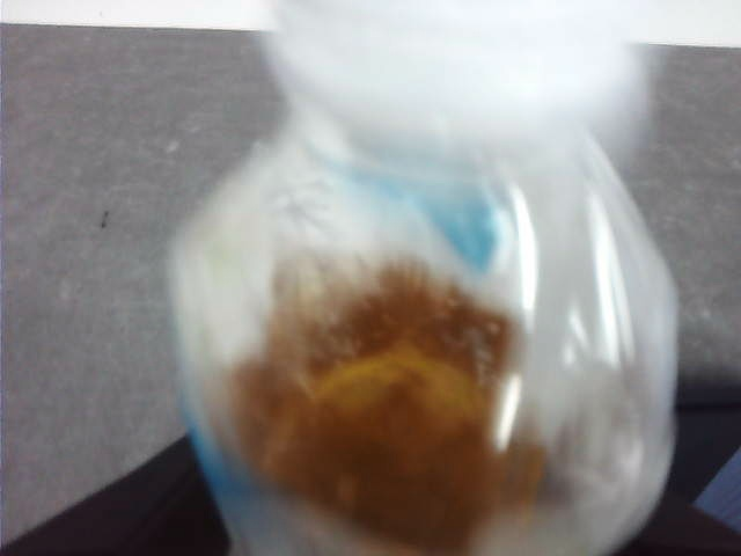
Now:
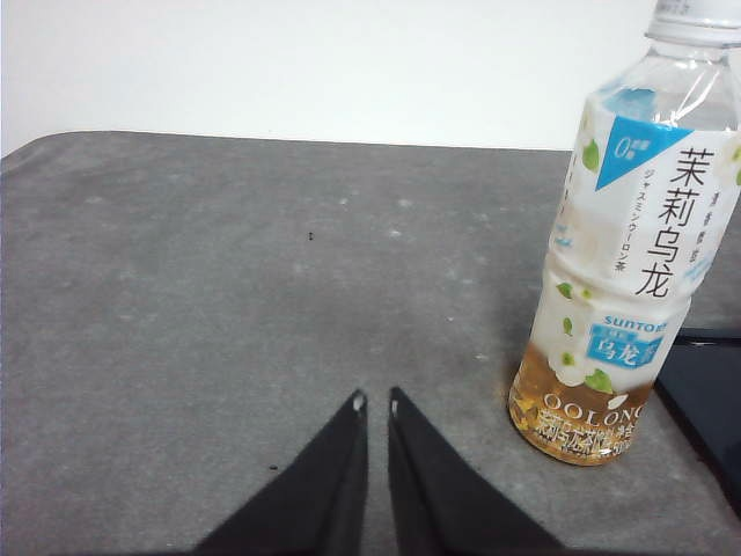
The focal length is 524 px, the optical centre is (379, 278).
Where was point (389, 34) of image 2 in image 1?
out of view
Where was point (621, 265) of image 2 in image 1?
out of view
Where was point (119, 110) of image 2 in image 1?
out of view
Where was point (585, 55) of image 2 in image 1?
out of view
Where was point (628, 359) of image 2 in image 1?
out of view
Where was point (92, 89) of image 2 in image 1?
out of view
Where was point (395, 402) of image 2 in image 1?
on the gripper
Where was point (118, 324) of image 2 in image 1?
out of view
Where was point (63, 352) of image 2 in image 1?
out of view
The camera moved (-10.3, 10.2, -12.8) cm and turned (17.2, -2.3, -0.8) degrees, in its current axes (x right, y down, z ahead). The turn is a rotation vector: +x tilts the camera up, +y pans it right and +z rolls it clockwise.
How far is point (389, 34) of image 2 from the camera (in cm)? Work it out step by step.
Match in image 1: out of view, so can't triangulate
Estimated depth ≈ 64.2 cm
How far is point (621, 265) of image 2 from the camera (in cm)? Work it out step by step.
Match in image 1: out of view, so can't triangulate
Estimated depth ≈ 20.8 cm
